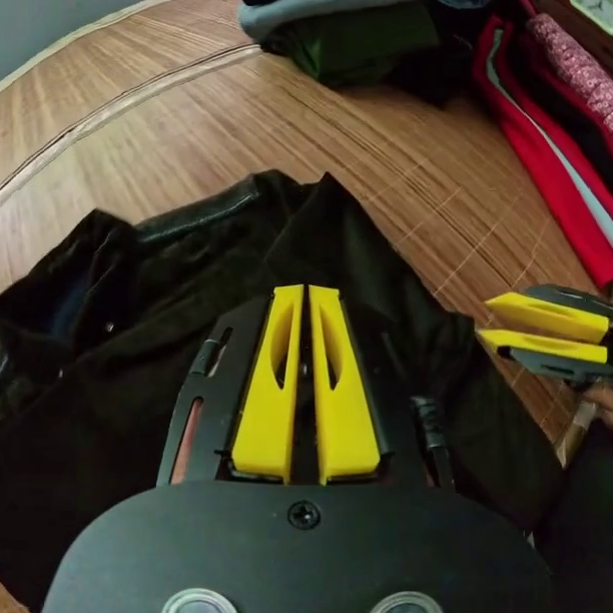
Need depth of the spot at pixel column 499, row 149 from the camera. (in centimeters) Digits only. 53.5
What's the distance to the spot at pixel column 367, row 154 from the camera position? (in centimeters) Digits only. 45.7
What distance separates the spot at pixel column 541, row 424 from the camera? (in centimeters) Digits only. 33.0
